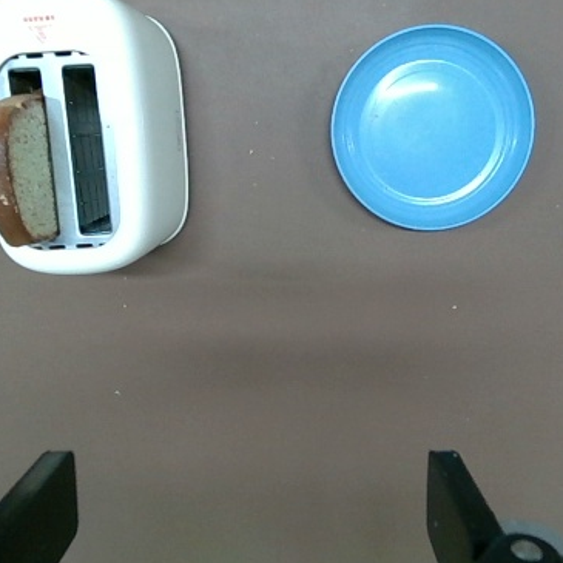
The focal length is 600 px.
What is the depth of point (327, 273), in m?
0.634
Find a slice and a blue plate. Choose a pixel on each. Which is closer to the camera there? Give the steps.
Slice: at (14, 142), depth ≈ 39.9 cm
Blue plate: at (432, 119), depth ≈ 59.6 cm
Compare the depths: 39.9 < 59.6
Answer: slice
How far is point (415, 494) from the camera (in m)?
0.676
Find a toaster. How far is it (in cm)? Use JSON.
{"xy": [65, 42], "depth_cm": 44.0}
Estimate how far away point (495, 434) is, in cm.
66.1
